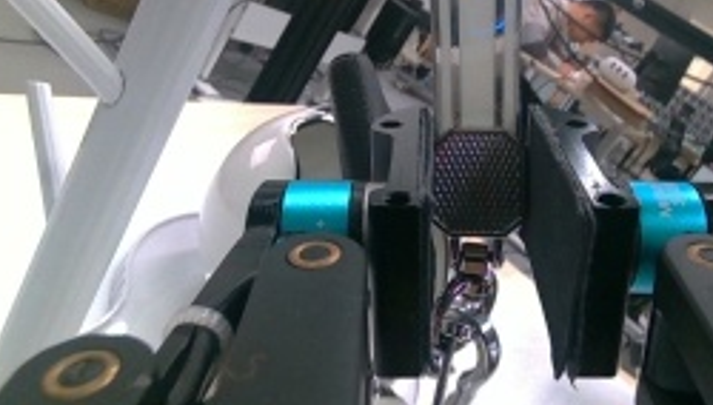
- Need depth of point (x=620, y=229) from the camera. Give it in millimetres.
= 79
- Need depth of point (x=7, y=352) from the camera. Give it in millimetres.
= 197
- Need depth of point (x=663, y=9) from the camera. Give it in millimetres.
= 982
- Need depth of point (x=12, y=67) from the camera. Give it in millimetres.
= 1858
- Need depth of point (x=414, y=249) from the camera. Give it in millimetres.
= 85
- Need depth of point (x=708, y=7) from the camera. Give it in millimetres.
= 3951
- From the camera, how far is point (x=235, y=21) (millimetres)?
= 2404
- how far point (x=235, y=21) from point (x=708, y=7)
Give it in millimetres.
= 3348
